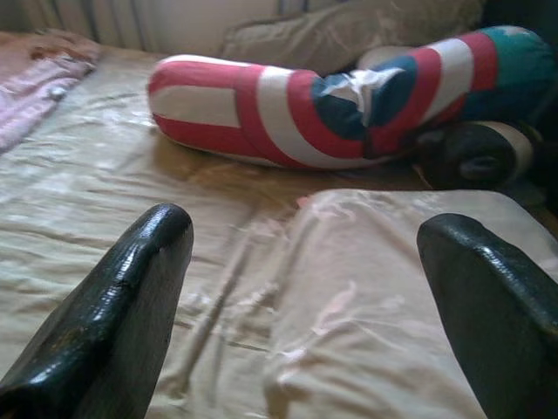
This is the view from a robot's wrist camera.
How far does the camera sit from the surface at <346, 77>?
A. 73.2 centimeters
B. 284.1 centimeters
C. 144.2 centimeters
A
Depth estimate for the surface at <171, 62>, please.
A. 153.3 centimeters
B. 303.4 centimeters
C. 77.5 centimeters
C
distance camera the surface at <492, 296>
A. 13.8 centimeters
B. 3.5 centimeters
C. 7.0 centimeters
C
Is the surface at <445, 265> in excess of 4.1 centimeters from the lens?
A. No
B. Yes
B
